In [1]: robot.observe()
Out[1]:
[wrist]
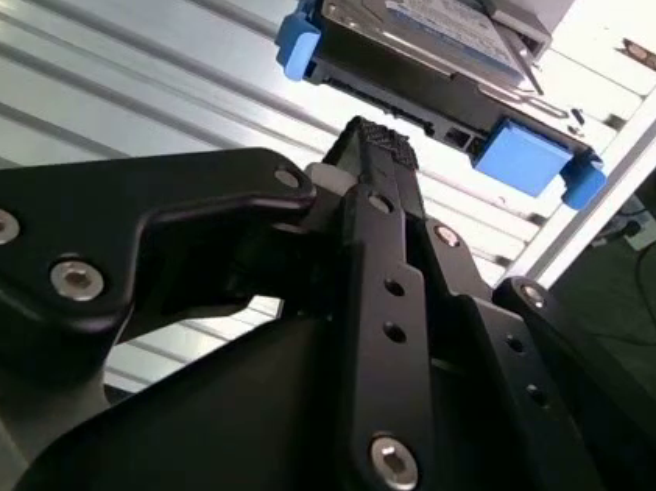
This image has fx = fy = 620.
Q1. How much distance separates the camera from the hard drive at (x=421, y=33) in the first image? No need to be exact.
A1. 21 centimeters.

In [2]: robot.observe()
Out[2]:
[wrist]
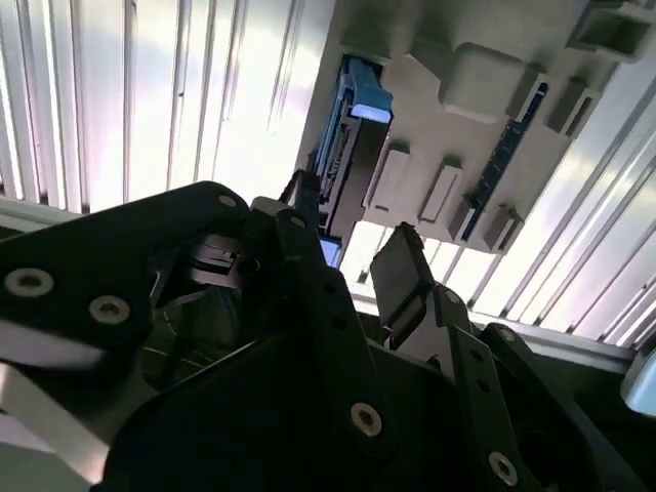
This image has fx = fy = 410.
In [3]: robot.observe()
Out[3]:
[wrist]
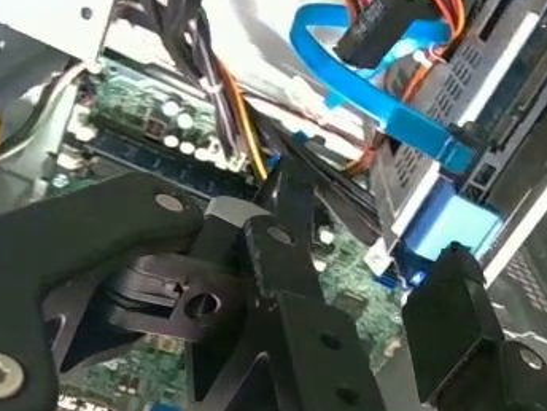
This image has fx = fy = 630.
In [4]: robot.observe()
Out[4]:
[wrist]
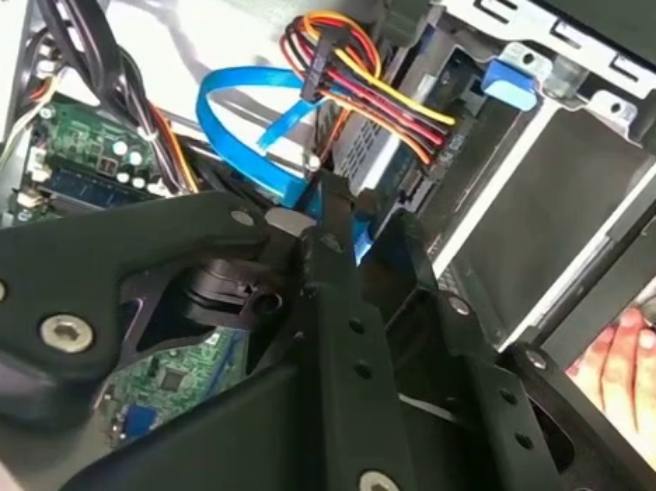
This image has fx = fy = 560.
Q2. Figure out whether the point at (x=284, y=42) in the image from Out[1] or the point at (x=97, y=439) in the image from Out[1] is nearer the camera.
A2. The point at (x=97, y=439) in the image from Out[1].

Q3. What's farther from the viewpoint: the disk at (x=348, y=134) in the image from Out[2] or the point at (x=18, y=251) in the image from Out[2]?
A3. The disk at (x=348, y=134) in the image from Out[2].

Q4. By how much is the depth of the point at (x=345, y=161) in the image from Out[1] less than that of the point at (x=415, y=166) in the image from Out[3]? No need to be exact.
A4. 9 centimeters.

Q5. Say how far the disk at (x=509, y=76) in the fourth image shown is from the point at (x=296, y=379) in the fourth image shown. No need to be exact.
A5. 13 centimeters.

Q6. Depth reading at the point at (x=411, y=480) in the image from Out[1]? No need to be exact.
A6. 7 centimeters.

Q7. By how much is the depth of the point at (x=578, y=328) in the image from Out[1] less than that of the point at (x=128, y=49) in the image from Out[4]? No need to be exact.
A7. 20 centimeters.

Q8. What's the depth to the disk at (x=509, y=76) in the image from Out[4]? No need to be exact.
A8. 17 centimeters.

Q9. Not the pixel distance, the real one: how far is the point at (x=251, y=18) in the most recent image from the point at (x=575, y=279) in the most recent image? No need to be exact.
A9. 22 centimeters.

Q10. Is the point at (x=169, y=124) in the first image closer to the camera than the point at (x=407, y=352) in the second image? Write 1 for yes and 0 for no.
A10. 0

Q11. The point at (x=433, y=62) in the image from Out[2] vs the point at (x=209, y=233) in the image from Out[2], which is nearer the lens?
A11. The point at (x=209, y=233) in the image from Out[2].

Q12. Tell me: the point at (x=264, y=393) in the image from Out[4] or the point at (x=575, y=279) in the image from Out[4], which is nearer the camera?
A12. The point at (x=264, y=393) in the image from Out[4].

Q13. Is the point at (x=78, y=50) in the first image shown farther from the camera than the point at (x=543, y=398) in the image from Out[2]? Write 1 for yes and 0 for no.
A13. 1

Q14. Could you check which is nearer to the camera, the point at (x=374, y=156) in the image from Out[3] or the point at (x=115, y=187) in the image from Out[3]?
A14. The point at (x=115, y=187) in the image from Out[3].

